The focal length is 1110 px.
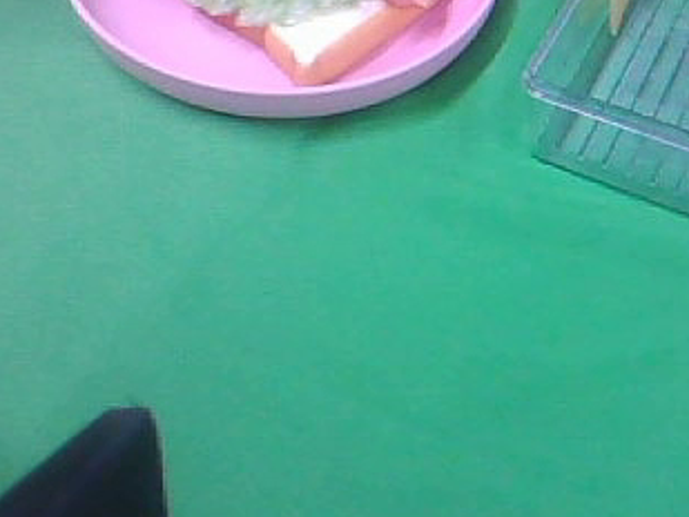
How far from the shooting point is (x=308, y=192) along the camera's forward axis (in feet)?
1.515

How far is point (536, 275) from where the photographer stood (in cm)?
43.3

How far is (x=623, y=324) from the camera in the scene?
0.418 meters

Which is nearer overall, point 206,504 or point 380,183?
point 206,504

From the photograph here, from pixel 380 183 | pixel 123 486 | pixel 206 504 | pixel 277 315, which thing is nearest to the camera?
pixel 123 486

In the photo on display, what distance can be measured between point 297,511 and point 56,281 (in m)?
0.134

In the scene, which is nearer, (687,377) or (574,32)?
(687,377)

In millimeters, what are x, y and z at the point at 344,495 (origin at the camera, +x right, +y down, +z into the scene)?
(1, 79, 382)

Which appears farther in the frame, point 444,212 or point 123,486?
point 444,212

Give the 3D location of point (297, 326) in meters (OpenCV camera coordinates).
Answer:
(-0.017, 0.025, 0.423)

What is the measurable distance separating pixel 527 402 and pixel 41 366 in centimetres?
17.5

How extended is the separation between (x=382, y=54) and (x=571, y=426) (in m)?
0.199

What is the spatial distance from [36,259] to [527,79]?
0.670 feet

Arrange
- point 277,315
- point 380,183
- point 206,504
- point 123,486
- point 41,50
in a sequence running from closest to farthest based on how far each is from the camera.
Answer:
1. point 123,486
2. point 206,504
3. point 277,315
4. point 380,183
5. point 41,50

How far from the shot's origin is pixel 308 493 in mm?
384

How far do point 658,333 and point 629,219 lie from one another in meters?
0.055

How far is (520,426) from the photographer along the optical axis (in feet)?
1.293

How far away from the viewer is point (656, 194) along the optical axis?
45.3cm

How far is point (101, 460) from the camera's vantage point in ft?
0.348

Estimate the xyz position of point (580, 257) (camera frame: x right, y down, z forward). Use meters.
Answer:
(0.094, 0.000, 0.438)

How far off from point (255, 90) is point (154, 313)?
0.100 metres

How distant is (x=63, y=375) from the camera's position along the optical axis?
1.362 feet

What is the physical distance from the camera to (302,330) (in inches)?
16.60
